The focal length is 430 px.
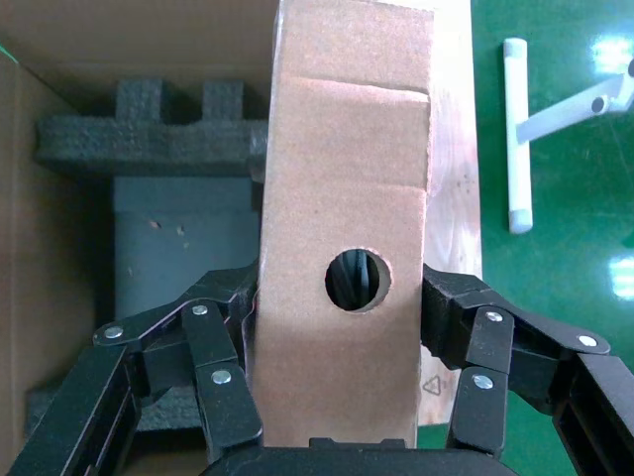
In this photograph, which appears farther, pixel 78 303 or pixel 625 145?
pixel 625 145

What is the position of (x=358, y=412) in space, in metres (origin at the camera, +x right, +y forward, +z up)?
(0.012, 0.129, -0.052)

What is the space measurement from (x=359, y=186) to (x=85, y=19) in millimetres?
319

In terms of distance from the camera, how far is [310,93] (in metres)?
0.130

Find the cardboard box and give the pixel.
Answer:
(344, 247)

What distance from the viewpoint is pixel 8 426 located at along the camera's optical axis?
359 mm

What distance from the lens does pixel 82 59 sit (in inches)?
15.10

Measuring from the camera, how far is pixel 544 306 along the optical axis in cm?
125.2

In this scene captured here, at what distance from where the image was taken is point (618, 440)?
8.2cm

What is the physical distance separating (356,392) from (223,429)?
2.45 inches

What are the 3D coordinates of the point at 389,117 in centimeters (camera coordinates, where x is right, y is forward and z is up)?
(2.2, 13.3, 3.7)

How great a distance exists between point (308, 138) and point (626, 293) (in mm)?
1501

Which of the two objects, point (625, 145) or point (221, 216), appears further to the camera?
point (625, 145)

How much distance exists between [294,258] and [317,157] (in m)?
0.031

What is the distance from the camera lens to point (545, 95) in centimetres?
122.7

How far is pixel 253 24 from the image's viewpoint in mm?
354

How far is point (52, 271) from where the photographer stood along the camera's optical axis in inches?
16.91
